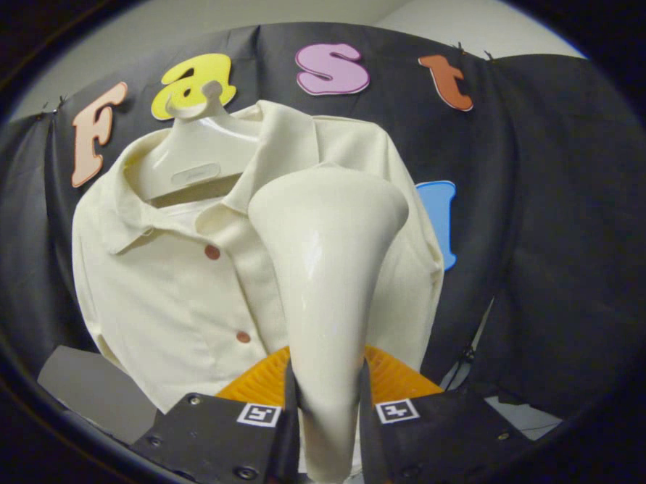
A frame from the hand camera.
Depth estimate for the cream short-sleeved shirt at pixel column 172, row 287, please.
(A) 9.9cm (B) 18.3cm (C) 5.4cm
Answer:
B
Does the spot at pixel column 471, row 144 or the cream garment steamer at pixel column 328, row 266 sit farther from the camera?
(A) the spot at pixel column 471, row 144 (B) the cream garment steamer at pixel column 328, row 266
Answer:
A
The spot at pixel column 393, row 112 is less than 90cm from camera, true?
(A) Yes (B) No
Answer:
A
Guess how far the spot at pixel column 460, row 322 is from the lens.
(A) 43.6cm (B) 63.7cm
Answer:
B
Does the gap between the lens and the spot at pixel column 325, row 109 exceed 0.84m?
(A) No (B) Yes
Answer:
A
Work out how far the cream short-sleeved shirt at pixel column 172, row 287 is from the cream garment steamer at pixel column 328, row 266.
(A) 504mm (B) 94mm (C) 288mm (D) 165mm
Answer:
D
